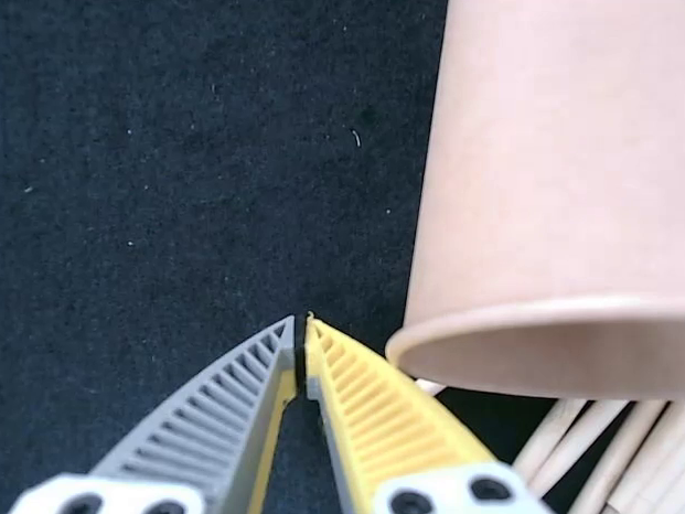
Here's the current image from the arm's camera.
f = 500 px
Of the spot at pixel <395, 432> and the spot at pixel <663, 459>, which is a longer way from the camera? Tell me briefly.
Farther: the spot at pixel <663, 459>
In this image, which is closer: the spot at pixel <236, 477> or the spot at pixel <32, 304>? Tell me briefly.
Going with the spot at pixel <236, 477>.
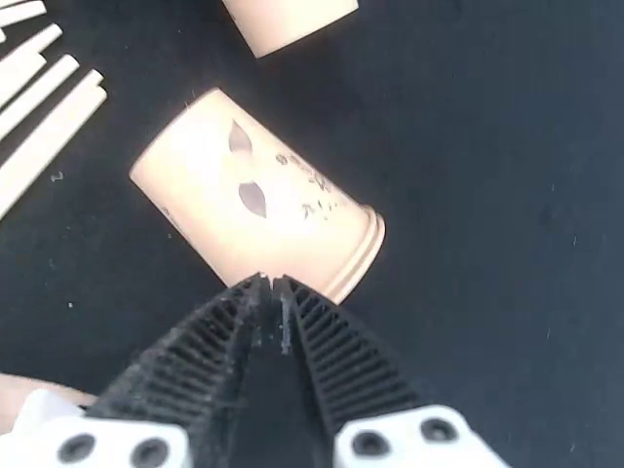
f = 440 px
Of the spot at pixel <154, 438> and the spot at pixel <587, 80>, which is a longer way from the camera? Tell me briefly.
Farther: the spot at pixel <587, 80>
In this image, which is closer: the spot at pixel <490, 240> or the spot at pixel <32, 293>? Tell me briefly.
Going with the spot at pixel <32, 293>.
